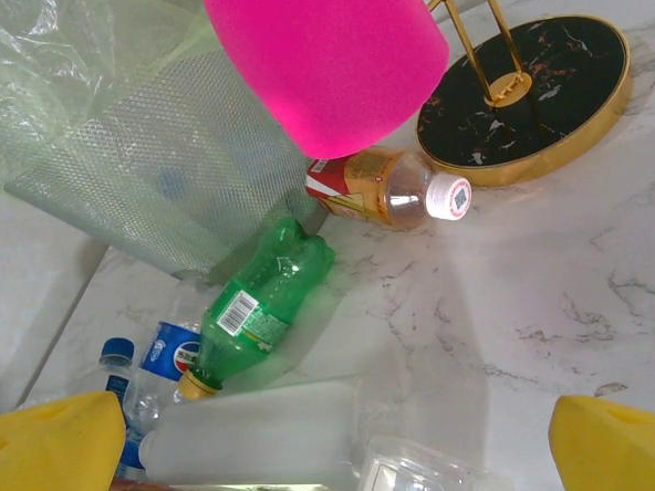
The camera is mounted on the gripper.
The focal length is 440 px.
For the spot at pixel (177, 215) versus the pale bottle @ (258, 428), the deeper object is the spot at pixel (177, 215).
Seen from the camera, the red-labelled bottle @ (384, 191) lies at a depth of 30 centimetres.
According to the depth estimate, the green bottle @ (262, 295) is 33 centimetres from the camera.
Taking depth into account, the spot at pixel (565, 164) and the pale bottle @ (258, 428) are 26 centimetres apart.
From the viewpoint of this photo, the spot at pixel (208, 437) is 27 centimetres away.
